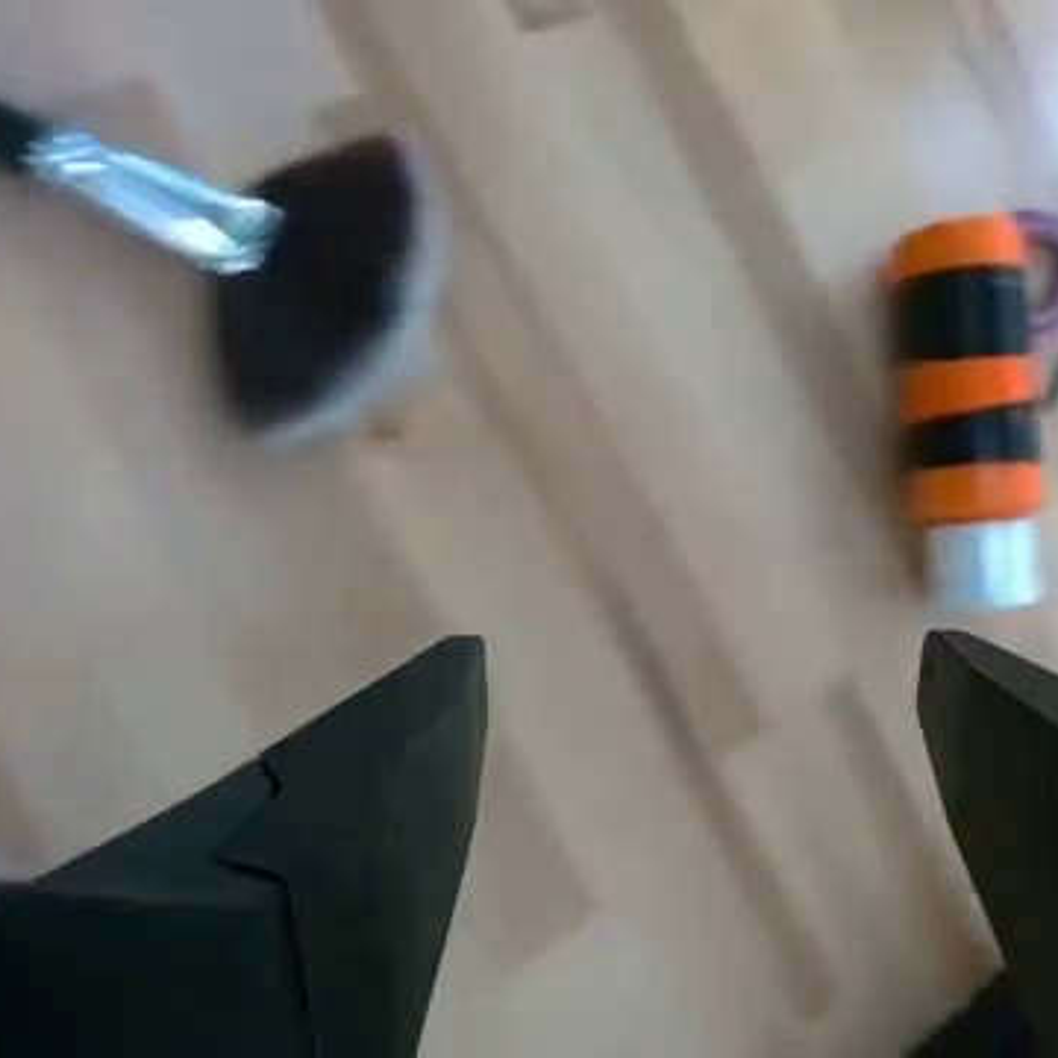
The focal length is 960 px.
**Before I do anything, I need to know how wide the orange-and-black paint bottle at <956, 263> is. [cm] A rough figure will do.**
3 centimetres

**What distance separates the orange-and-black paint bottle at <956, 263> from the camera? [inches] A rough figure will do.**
10 inches

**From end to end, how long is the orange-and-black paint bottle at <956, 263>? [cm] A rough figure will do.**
10 centimetres

